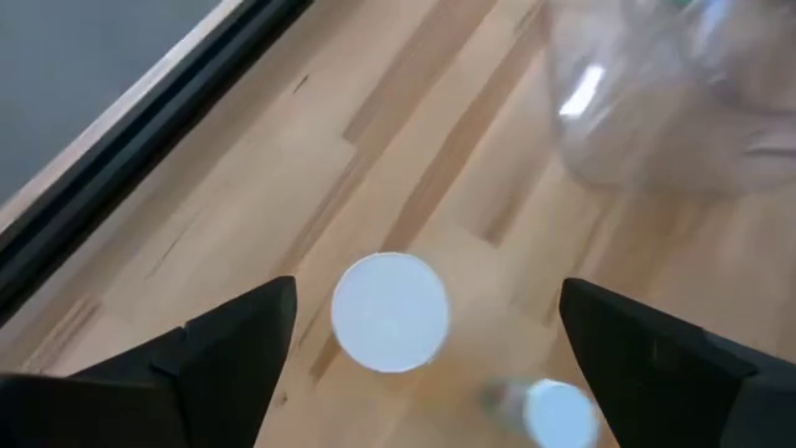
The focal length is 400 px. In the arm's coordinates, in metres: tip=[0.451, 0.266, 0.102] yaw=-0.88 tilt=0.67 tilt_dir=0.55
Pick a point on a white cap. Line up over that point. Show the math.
White cap: at (391, 310)
Spot straight below the gripper: (416, 313)
Error right in the image: about -0.009 m
Error up in the image: about 0.001 m
Image right, in the arm's axes = (cos(yaw), sin(yaw)) = (cos(-0.88), sin(-0.88)) = (0.637, -0.771)
Image up, in the arm's axes = (-sin(yaw), cos(yaw)) = (0.771, 0.637)
Move = error right * image right + error up * image up = -0.009 * (0.637, -0.771) + 0.001 * (0.771, 0.637) = (-0.005, 0.008) m
Goal = tip + move = (0.451, 0.266) + (-0.005, 0.008) = (0.446, 0.274) m
Length of the move = sqrt((-0.005)^2 + 0.008^2) = 0.009 m
Lined up to begin with (within 0.02 m)? 0.009 < 0.02, so yes
